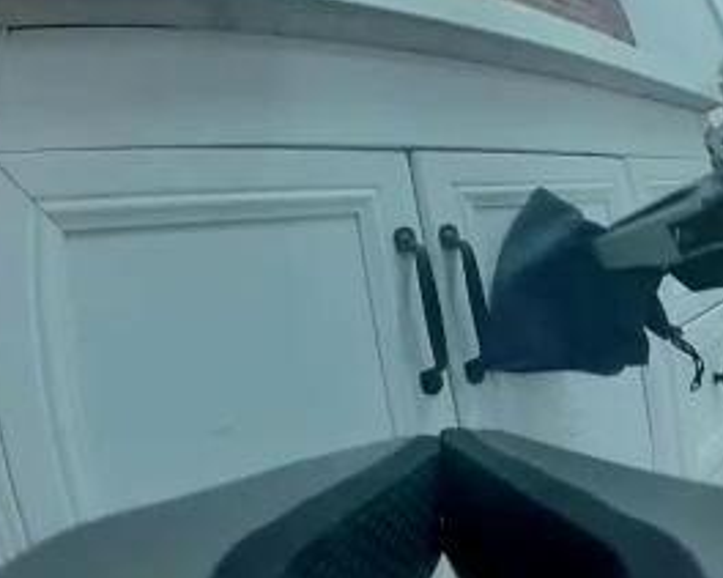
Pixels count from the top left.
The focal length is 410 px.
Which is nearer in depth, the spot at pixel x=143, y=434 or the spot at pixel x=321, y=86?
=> the spot at pixel x=143, y=434
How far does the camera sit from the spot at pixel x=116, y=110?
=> 9.6 inches
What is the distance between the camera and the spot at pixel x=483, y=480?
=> 3.5 inches
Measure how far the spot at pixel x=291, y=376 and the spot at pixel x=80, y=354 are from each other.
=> 5.1 inches
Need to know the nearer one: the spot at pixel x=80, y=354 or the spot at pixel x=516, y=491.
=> the spot at pixel x=516, y=491
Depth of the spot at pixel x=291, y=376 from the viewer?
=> 11.0 inches
